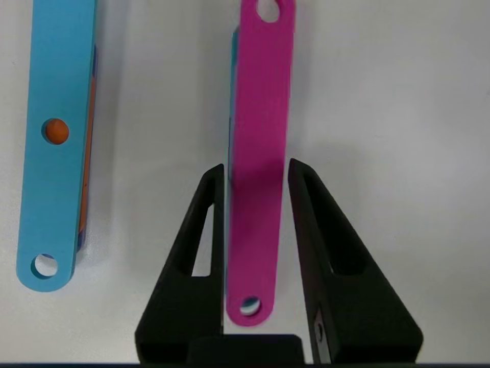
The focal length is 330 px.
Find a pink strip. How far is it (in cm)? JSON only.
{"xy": [266, 37], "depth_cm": 11.7}
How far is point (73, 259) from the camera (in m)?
0.125
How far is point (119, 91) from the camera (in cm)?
13.0
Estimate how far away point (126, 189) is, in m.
0.136
